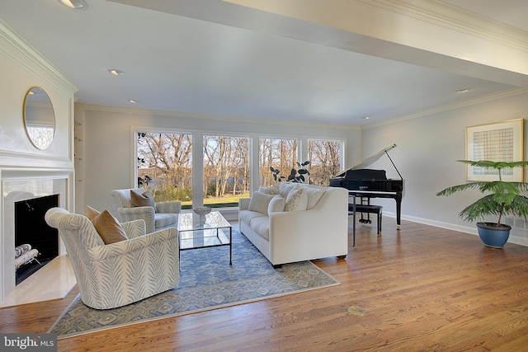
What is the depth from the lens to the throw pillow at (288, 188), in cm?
385.5
